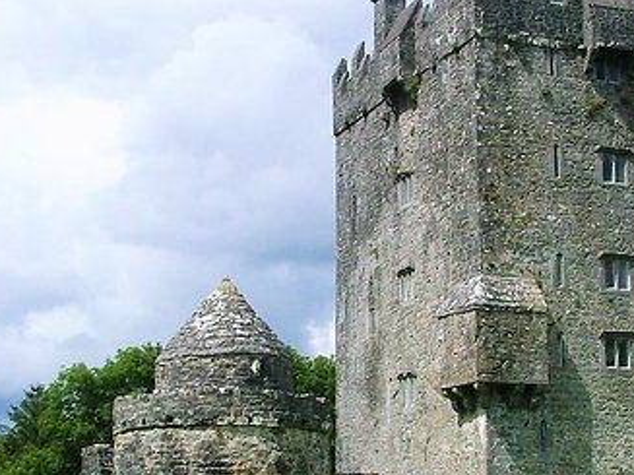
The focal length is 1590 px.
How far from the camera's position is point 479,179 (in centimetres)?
4225

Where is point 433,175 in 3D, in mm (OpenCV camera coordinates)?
(3290, -1756, 44900)

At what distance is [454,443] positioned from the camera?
42217mm

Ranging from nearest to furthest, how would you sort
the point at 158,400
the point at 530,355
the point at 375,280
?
1. the point at 158,400
2. the point at 530,355
3. the point at 375,280

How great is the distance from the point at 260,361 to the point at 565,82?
718 inches

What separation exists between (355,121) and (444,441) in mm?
12742

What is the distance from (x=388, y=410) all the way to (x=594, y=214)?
889cm

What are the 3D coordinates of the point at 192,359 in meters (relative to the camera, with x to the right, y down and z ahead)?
(-2.21, 2.18, 28.49)

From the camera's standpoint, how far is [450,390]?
1637 inches

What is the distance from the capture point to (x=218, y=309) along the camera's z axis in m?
29.5

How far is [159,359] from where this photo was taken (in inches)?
1159

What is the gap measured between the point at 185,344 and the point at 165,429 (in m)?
1.81

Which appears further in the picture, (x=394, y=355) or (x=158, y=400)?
(x=394, y=355)

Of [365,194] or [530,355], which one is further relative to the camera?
[365,194]

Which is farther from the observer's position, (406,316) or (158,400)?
(406,316)

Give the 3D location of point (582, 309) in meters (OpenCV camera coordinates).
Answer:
(7.15, 1.93, 42.41)

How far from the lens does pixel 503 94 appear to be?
141ft

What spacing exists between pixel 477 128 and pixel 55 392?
119 feet

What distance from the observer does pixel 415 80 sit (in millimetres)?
46269

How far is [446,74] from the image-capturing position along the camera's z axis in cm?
4437

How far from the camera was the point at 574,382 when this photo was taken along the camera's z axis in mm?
41881

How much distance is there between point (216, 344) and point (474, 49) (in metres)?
17.2

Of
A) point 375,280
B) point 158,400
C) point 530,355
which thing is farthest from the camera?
point 375,280
